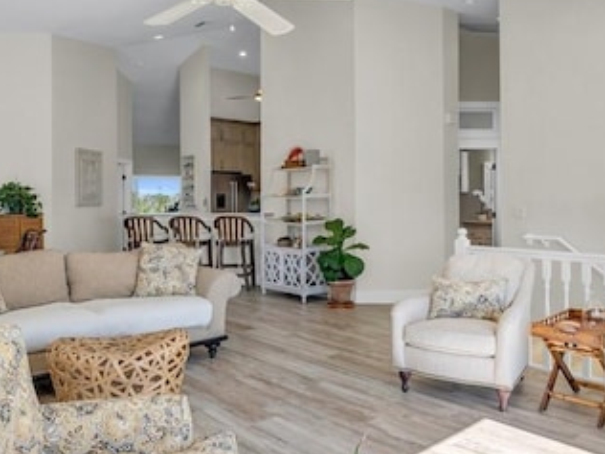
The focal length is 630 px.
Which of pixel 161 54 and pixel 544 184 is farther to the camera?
pixel 161 54

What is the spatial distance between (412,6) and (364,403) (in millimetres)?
4919

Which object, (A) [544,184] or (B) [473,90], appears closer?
(A) [544,184]

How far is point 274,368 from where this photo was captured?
15.5ft

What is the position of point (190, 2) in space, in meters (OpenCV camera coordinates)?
(-0.64, -1.31, 3.69)

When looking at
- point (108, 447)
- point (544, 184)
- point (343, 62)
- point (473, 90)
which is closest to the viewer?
point (108, 447)

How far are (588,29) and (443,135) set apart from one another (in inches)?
80.6

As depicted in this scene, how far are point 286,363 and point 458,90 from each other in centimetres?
466

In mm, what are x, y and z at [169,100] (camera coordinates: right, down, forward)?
(-2578, -2502, 12511)

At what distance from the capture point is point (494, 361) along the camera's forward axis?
3.71 m

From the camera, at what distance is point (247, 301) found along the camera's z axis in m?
7.44

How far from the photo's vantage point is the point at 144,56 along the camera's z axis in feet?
34.2

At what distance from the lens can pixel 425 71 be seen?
7.21m

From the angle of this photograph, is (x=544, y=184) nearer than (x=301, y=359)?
No

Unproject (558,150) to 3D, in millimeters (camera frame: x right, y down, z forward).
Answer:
(2542, -761, 5979)

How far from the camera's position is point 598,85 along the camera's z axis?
5780 mm

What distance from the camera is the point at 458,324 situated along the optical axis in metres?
3.95

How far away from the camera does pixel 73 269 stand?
5126 mm

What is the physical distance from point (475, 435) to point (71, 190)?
6655 millimetres

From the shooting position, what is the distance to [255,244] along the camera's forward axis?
8.61 metres

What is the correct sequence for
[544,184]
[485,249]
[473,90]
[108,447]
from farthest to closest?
1. [473,90]
2. [544,184]
3. [485,249]
4. [108,447]

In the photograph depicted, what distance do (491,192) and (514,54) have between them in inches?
119

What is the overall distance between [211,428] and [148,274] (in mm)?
1785
